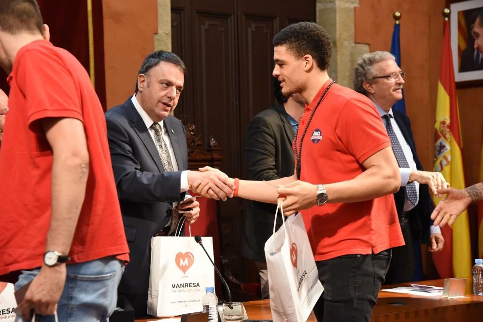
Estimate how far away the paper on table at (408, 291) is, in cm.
326.4
